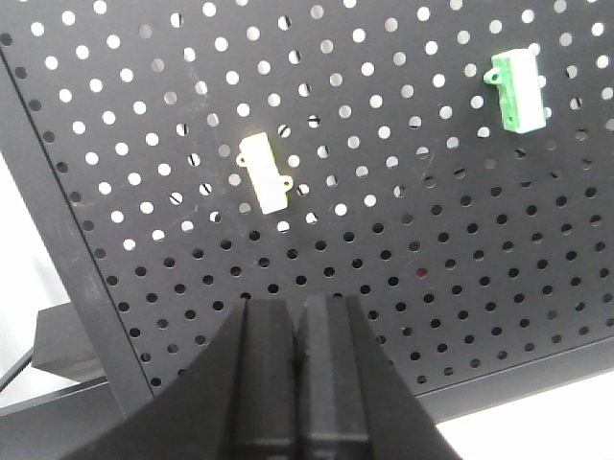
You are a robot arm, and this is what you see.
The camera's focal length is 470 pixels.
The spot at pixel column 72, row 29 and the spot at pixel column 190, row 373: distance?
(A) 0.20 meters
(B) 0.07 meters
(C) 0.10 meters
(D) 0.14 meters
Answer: (A) 0.20 meters
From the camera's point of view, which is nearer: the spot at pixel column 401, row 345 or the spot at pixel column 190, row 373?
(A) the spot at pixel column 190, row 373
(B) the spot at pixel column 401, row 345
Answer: (A) the spot at pixel column 190, row 373
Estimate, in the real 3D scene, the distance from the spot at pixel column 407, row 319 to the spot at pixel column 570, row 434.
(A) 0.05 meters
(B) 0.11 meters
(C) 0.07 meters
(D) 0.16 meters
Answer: (B) 0.11 meters
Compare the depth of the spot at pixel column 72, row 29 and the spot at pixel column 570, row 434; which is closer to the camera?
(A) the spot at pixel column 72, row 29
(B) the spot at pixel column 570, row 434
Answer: (A) the spot at pixel column 72, row 29
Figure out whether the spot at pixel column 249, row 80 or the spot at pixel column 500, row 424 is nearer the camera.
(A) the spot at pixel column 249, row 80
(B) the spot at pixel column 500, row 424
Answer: (A) the spot at pixel column 249, row 80
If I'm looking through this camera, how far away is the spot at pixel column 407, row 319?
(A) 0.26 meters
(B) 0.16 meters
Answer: (A) 0.26 meters
